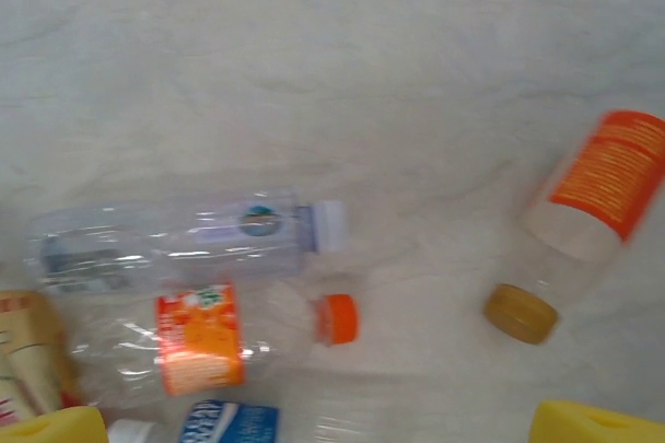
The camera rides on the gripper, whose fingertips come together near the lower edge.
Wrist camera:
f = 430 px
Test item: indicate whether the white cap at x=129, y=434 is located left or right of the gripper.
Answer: left
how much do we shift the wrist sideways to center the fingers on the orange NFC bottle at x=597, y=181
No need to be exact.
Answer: 6in to the right
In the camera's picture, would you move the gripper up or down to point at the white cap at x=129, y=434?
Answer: down
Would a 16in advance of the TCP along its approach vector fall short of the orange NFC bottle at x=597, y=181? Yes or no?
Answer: no
